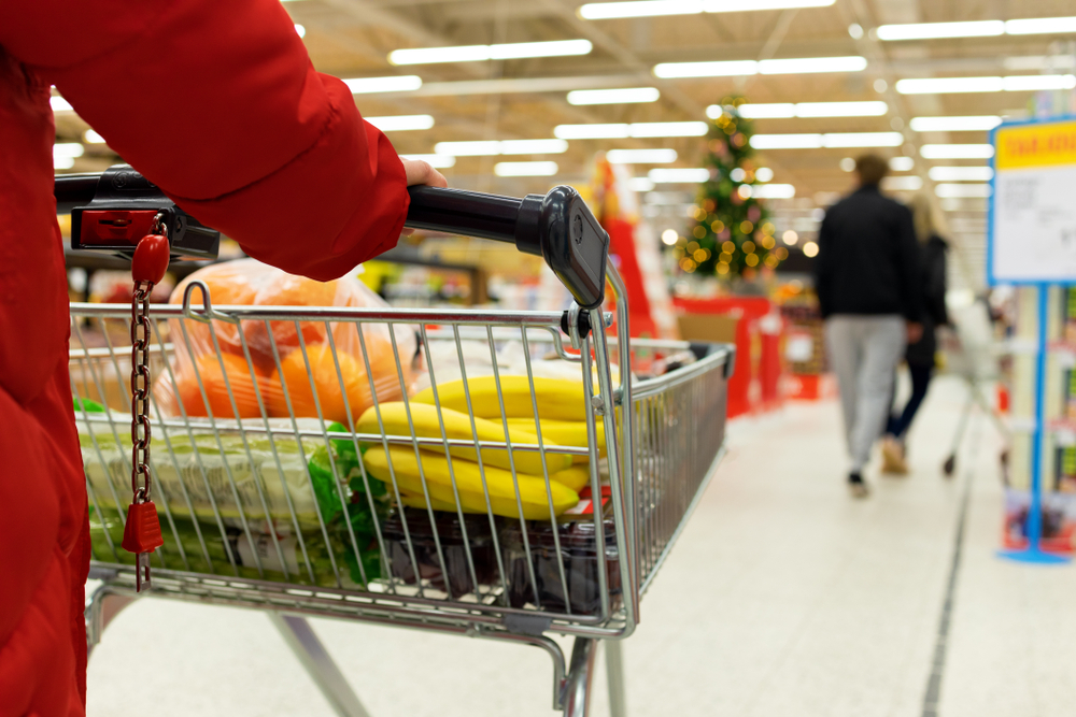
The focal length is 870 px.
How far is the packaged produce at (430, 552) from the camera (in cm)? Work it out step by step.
Edges: (385, 552), (495, 553)
Physical span ≈ 12.5 cm
Span in the image = √((495 − 385)² + (553 − 552)²) = 110 px
Distance = focal length × physical span / span in the image = 870 × 12.5 / 110 = 98.9 cm
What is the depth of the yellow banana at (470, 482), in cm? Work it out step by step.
Edges: (363, 462), (578, 501)
Physical span ≈ 24.0 cm
Span in the image = √((578 − 363)² + (501 − 462)²) = 219 px
Distance = focal length × physical span / span in the image = 870 × 24.0 / 219 = 95.3 cm
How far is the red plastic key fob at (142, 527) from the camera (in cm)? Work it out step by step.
Edges: (142, 502), (142, 553)
Physical span ≈ 4.0 cm
Span in the image = 553 − 502 = 51 px
Distance = focal length × physical span / span in the image = 870 × 4.0 / 51 = 68.2 cm
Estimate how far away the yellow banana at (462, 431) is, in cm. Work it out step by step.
Edges: (365, 410), (572, 462)
Physical span ≈ 23.4 cm
Span in the image = √((572 − 365)² + (462 − 410)²) = 213 px
Distance = focal length × physical span / span in the image = 870 × 23.4 / 213 = 95.6 cm
